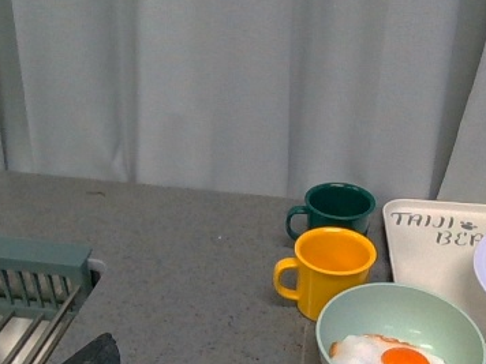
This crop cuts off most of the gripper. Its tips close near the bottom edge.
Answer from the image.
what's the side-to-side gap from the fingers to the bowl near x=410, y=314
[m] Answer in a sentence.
Relative to the jaws, the side-to-side position of the bowl near x=410, y=314 is 0.093 m right.
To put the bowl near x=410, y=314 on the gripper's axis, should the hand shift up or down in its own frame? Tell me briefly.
It's down.
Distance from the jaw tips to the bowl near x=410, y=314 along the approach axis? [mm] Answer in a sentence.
The bowl near x=410, y=314 lies ahead of the gripper tips, along the gripper axis, by 309 mm.
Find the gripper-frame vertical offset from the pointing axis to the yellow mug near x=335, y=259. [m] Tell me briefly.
The gripper should go 0.202 m down.
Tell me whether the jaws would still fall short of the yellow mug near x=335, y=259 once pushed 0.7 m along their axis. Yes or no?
no
